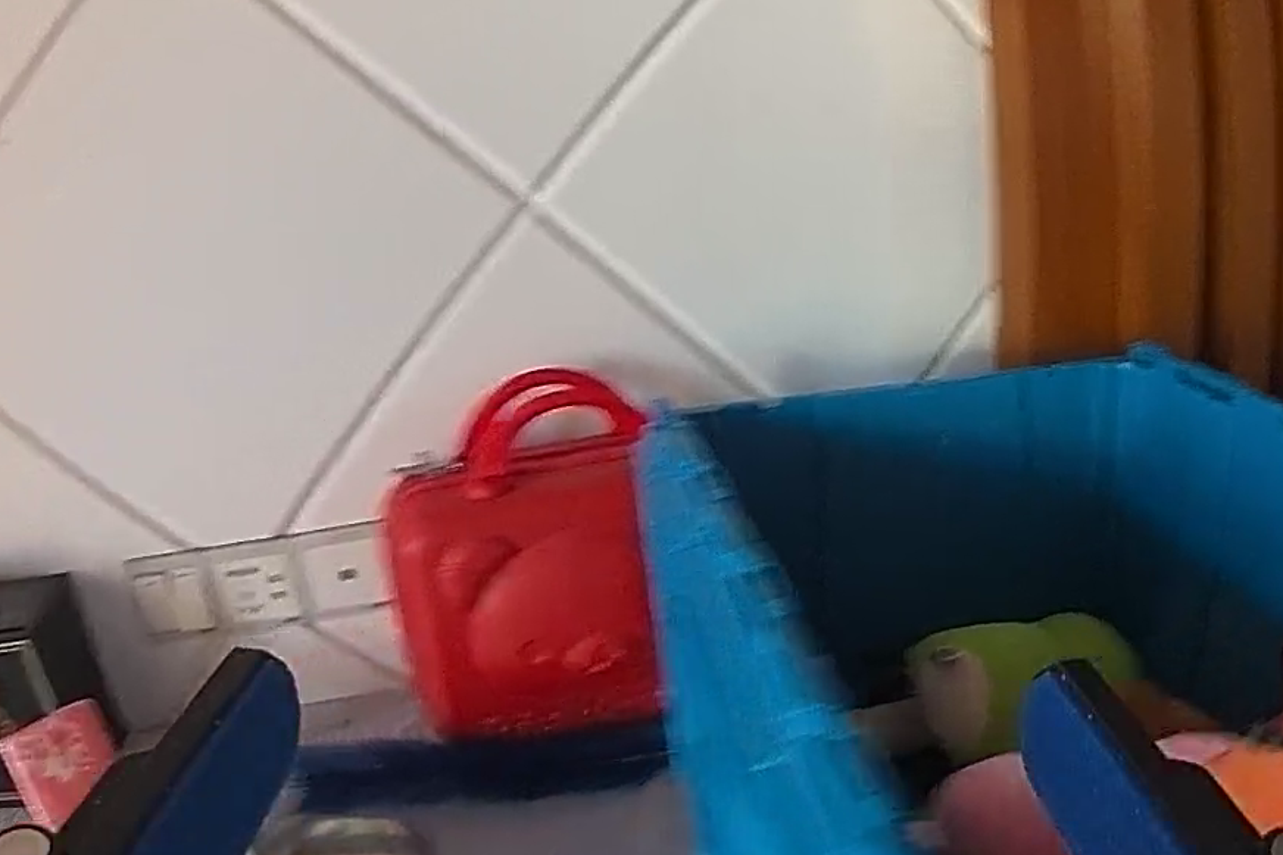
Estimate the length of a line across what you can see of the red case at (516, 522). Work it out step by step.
True size ≈ 28.1 cm
Endpoints: (508, 379), (528, 732)
Size in the image = √((528 − 508)² + (732 − 379)²) = 354 px
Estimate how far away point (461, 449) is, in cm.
70.4
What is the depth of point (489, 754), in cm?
66.4
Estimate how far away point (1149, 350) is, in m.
0.624
